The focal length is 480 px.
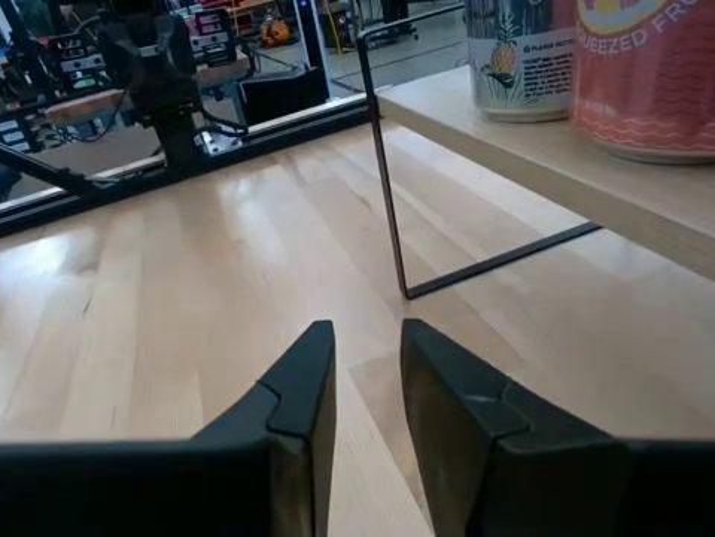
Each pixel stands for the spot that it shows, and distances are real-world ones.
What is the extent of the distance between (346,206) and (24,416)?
0.330 metres

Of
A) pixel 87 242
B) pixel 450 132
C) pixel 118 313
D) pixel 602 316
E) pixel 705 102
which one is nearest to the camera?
pixel 705 102

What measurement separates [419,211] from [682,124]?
1.109ft

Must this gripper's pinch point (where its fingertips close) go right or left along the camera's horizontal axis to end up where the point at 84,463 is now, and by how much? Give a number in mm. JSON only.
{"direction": "left", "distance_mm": 22}

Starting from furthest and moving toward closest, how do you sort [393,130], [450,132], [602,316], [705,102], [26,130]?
[26,130] → [393,130] → [602,316] → [450,132] → [705,102]

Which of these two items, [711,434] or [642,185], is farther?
[711,434]

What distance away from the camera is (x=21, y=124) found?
1790 millimetres

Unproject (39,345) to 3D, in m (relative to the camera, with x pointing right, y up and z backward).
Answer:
(-0.268, -0.065, -0.387)

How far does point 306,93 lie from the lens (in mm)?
2874

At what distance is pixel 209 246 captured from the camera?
481mm

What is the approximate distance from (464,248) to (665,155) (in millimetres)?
260

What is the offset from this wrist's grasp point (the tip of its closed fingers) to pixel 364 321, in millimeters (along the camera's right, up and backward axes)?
(1, -18, -228)

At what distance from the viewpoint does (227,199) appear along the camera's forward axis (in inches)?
23.11

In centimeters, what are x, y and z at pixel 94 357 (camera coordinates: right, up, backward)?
(-20.3, -6.8, -35.8)

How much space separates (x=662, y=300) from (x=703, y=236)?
8.61 inches

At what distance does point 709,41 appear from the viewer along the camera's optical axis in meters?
0.112

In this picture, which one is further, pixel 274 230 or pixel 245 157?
pixel 245 157

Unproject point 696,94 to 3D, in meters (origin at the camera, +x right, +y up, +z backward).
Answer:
(0.079, 0.041, -0.118)

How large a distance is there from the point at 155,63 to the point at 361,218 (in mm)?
262

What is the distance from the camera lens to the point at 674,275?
1.052 ft

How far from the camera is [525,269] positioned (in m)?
0.354

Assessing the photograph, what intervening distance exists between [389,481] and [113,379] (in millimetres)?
214

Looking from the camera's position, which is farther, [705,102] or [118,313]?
[118,313]

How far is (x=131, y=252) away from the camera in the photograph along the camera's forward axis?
508 mm

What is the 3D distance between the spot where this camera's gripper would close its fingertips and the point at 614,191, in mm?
81

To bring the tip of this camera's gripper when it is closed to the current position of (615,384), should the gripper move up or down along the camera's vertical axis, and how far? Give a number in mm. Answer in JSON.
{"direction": "down", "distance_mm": 41}

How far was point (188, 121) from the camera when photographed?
0.657 metres
